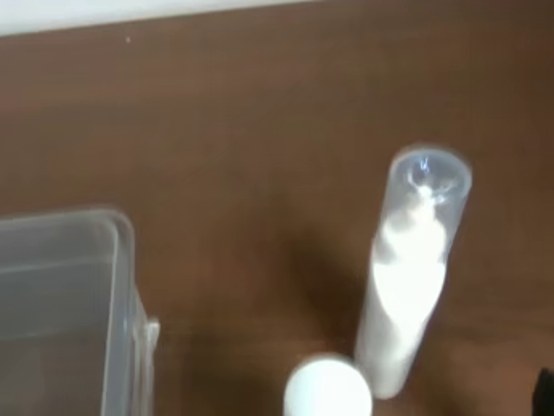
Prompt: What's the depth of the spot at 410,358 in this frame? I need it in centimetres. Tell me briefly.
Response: Measured from the camera, the spot at 410,358 is 25.8 centimetres away.

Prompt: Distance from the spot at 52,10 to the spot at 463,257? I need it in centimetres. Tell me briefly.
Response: distance from the spot at 463,257 to the spot at 52,10 is roughly 50.4 centimetres

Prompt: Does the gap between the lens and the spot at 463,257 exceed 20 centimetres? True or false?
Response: true

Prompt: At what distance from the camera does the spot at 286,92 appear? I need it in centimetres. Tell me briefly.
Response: The depth of the spot at 286,92 is 47.3 centimetres.

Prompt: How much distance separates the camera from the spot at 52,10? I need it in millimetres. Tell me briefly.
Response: The depth of the spot at 52,10 is 570 millimetres.

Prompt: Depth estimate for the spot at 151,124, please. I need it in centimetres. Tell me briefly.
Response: Measured from the camera, the spot at 151,124 is 45.4 centimetres away.

